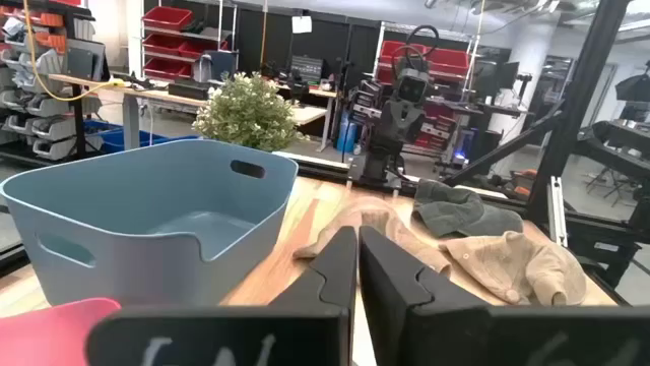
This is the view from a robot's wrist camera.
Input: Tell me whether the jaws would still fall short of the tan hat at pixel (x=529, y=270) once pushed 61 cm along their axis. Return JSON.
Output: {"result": false}
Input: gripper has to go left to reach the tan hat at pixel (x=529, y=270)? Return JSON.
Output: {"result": false}
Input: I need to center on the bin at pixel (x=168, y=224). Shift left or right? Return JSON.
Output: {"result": "left"}
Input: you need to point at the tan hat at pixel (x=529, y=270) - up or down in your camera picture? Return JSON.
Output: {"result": "down"}
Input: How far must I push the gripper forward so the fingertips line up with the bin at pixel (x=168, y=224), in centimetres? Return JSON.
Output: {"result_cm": 31.7}
